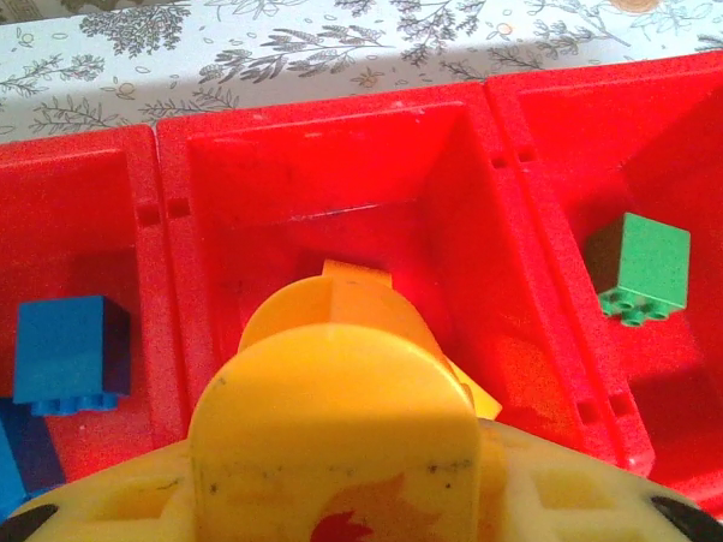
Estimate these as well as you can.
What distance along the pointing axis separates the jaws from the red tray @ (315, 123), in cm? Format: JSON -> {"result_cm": 10.1}
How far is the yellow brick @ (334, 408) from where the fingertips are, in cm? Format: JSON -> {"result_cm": 3.9}
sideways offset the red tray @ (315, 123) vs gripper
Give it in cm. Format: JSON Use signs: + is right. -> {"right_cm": -1.2}
